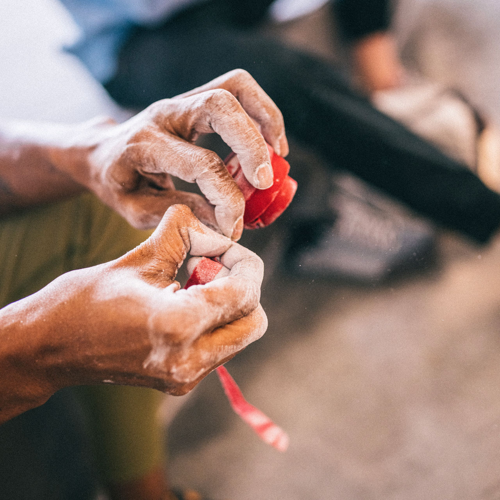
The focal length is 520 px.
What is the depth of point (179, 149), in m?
0.369
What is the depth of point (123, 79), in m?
0.598
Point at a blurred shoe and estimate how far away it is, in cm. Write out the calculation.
Position in the image: (358, 236)
Edges: (292, 236), (434, 238)
Span in pixels = √((434 − 292)² + (238 − 236)²) = 142 px
True span ≈ 20.0 cm
Depth = focal length × true span ÷ span in pixels = 520 × 20.0 ÷ 142 = 73.2 cm
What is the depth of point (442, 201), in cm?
68.7
